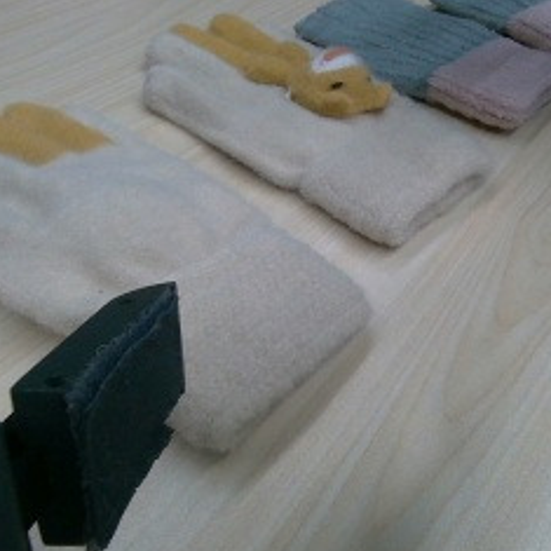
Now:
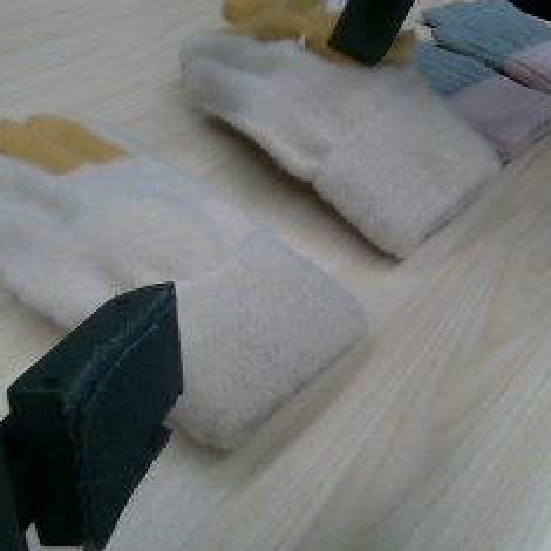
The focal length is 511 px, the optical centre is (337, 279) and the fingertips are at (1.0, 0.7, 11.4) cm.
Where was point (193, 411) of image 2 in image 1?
[185, 413]
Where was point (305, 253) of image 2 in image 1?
[302, 236]
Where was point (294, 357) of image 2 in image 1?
[292, 349]
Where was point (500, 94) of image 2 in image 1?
[503, 58]
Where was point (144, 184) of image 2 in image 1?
[128, 171]
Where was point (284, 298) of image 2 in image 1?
[281, 286]
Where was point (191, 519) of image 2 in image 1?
[190, 526]
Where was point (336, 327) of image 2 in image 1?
[337, 314]
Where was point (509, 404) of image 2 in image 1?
[526, 388]
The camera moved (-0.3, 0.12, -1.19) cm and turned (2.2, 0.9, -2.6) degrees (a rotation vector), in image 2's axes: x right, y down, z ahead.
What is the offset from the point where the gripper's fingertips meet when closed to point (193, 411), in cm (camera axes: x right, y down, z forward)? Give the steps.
Same point in image 1: (185, 413)
Lens distortion: small
With the camera's turn undone = (185, 413) rotated by (-2.2, -0.9, 2.6) degrees = (168, 428)
Shift in x = 168 - 193 = -25 px
Pixels from centre = 168 - 337 = -169 px
Depth = (focal length * move right - pixels from centre * move ahead) / shift = (511 * (-0.3) - (-169) * (-1.19)) / (-25) = (-153.3 - 201.11) / (-25) = -354.41 / (-25) = 14.2 cm
Right of the camera = (x - centre x) * depth / focal length = (193 - 337) * 14.2 / 511 = -4.0 cm
Down from the camera = (y - centre y) * depth / focal length = (411 - 279) * 14.2 / 511 = 3.7 cm
From the fingertips = (right, down, depth) - fingertips = (-4.0, 3.7, 14.2) - (1.0, 0.7, 11.4) = (-5.0, 3.0, 2.8) cm
Between the fingers? no
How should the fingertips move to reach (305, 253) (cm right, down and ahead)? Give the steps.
Same point in image 1: (302, 236)
Lens distortion: small
With the camera's turn undone = (302, 236) rotated by (-2.2, -0.9, 2.6) degrees = (296, 254)
Shift in x = 296 - 305 = -9 px, too small to triangulate
Estimated depth ~ 21.7 cm
Right of the camera = (x - centre x) * depth / focal length = (305 - 337) * 21.7 / 511 = -1.4 cm
Down from the camera = (y - centre y) * depth / focal length = (253 - 279) * 21.7 / 511 = -1.1 cm
From the fingertips = (right, down, depth) - fingertips = (-1.4, -1.1, 21.7) - (1.0, 0.7, 11.4) = (-2.4, -1.8, 10.3) cm
Between the fingers? no
